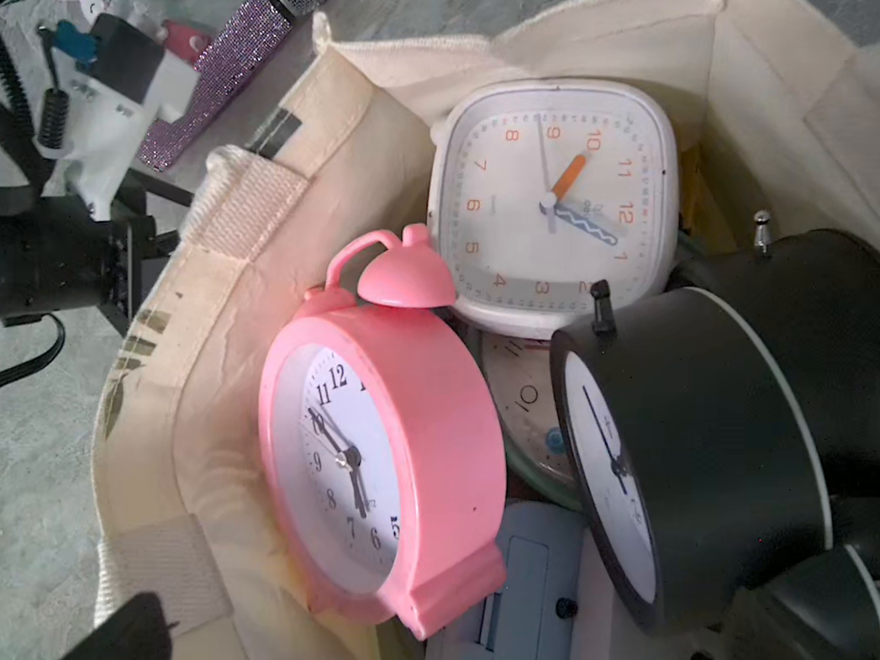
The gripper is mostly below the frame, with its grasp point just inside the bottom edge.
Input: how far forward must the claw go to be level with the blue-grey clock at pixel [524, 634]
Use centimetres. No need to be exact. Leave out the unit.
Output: 7
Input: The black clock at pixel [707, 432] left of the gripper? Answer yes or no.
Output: No.
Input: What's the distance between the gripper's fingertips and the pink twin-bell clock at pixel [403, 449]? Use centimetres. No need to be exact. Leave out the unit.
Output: 8
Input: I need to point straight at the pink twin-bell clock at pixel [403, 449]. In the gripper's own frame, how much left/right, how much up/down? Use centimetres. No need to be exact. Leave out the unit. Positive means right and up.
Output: (-1, -3)
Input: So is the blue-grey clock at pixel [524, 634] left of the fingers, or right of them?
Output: right
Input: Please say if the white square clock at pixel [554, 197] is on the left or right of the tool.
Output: right
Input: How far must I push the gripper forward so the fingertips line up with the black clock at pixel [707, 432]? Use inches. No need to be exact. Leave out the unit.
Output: 2
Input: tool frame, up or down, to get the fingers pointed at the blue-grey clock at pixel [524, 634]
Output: down
